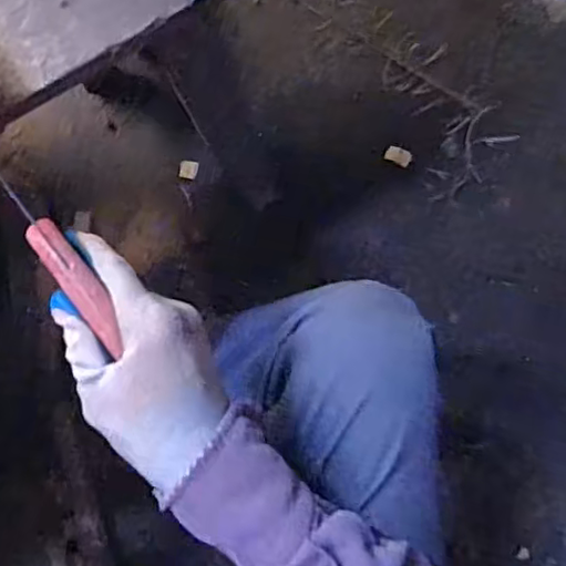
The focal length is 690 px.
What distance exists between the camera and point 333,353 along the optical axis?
1.617 ft

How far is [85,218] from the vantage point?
1002 mm

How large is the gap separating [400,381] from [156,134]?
2.083ft

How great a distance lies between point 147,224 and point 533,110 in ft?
2.207

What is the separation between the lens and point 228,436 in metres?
0.395

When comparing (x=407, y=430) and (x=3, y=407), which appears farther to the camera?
(x=3, y=407)

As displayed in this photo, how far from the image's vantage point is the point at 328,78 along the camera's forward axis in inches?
41.14

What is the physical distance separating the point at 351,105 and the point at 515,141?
0.252m

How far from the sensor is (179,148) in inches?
39.13

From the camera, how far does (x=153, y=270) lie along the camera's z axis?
3.361 feet

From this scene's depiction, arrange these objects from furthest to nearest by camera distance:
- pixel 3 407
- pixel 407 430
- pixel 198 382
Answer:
pixel 3 407
pixel 407 430
pixel 198 382

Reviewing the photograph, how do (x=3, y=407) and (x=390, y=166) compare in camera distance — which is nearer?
(x=3, y=407)

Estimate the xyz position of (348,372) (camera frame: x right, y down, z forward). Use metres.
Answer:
(0.043, 0.057, 0.489)

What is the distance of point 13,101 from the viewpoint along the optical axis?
0.494 meters

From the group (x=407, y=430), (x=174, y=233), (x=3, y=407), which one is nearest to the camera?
(x=407, y=430)

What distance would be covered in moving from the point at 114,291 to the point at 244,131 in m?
0.642

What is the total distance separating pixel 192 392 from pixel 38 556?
2.058 feet

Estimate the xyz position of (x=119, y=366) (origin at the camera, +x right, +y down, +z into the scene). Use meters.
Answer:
(-0.091, 0.043, 0.384)

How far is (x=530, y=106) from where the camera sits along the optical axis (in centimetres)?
117.1

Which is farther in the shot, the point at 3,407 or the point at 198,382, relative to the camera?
the point at 3,407

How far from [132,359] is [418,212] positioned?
0.783m

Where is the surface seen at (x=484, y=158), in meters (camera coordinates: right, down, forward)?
(0.310, -0.200, 1.080)

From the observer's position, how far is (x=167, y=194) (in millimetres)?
1008
